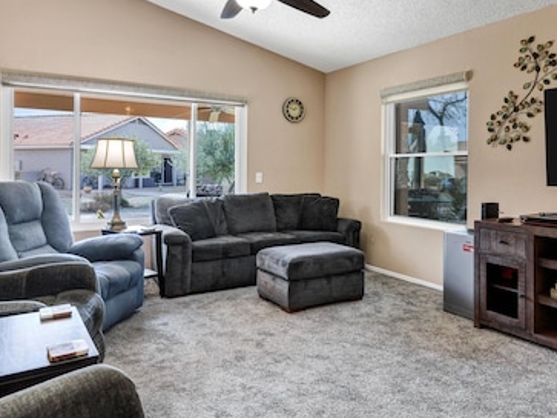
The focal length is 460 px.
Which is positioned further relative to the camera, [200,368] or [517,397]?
[200,368]

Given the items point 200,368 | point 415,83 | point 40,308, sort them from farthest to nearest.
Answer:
point 415,83, point 200,368, point 40,308

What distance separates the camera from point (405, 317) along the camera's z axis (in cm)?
371

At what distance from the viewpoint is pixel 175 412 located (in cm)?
240

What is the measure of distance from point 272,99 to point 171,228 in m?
2.16

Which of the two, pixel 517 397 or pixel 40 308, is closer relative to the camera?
pixel 40 308

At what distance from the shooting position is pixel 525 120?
357 cm

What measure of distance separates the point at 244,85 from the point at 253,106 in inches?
11.1

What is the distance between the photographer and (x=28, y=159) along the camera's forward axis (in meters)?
4.66

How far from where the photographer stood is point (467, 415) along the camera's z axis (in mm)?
2277

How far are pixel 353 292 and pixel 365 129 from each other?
2.15 m

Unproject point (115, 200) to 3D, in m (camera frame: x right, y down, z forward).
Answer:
(-1.56, -0.10, 4.60)

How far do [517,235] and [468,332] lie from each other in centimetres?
81

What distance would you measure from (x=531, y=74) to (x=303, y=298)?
2.62m

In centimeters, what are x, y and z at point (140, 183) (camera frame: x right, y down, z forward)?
(-151, -30, 522)

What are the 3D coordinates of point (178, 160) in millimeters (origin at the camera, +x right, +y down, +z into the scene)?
(-1146, -583, 5431)

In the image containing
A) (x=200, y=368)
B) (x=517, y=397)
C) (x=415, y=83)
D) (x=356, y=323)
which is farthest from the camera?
(x=415, y=83)

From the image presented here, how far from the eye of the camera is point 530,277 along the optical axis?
10.1 ft

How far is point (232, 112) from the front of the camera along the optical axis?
18.5ft

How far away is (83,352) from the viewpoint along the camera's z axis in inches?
59.6

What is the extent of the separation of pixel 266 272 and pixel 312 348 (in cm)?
112

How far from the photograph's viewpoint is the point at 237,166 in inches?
225

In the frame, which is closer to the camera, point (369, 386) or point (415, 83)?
point (369, 386)
